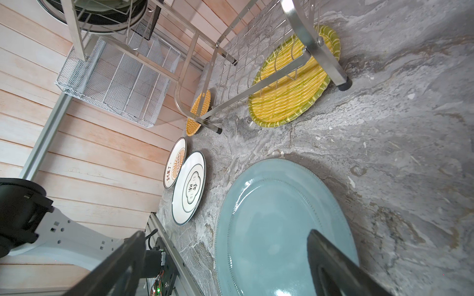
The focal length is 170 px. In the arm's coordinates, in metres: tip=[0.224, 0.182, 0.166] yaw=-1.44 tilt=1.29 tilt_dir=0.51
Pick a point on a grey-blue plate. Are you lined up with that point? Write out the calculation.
Grey-blue plate: at (279, 202)
Going straight down, the gripper lands at: (342, 253)
Gap right in the picture ≈ -0.058 m
Gap up in the picture ≈ 0.062 m
Picture right, in the arm's axes = (cos(yaw), sin(yaw)) = (cos(-1.44), sin(-1.44)) = (0.130, -0.991)
Picture up, in the arm's axes = (-sin(yaw), cos(yaw)) = (0.991, 0.130)
Move = gap right × picture right + gap up × picture up = -0.058 × (0.130, -0.991) + 0.062 × (0.991, 0.130) = (0.054, 0.066) m
Target = tip + move = (0.224, 0.182) + (0.054, 0.066) = (0.278, 0.248) m
Length of the move = √(0.054² + 0.066²) = 0.085 m
Lined up (within 0.02 m)? 0.085 ≥ 0.02, so no
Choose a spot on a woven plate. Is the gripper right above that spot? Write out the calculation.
Woven plate: at (275, 107)
Going straight down, the gripper lands at: (342, 253)
Gap right in the picture ≈ -0.022 m
Gap up in the picture ≈ 0.217 m
Picture right, in the arm's axes = (cos(yaw), sin(yaw)) = (cos(-1.44), sin(-1.44)) = (0.130, -0.991)
Picture up, in the arm's axes = (-sin(yaw), cos(yaw)) = (0.991, 0.130)
Move = gap right × picture right + gap up × picture up = -0.022 × (0.130, -0.991) + 0.217 × (0.991, 0.130) = (0.212, 0.050) m
Target = tip + move = (0.224, 0.182) + (0.212, 0.050) = (0.436, 0.232) m
Length of the move = √(0.212² + 0.050²) = 0.218 m
Lined up (within 0.02 m)? 0.218 ≥ 0.02, so no
